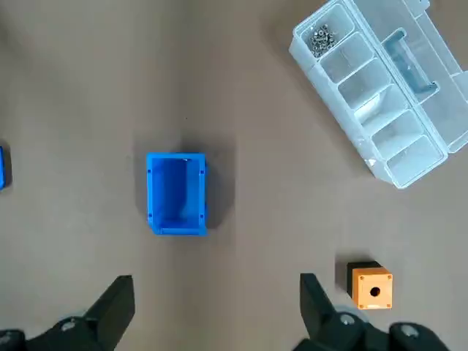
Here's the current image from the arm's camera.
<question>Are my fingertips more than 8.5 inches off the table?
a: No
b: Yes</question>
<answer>b</answer>
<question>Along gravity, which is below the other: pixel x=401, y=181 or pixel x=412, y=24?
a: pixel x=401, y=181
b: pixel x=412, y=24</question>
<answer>b</answer>
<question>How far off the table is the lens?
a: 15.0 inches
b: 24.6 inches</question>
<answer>b</answer>
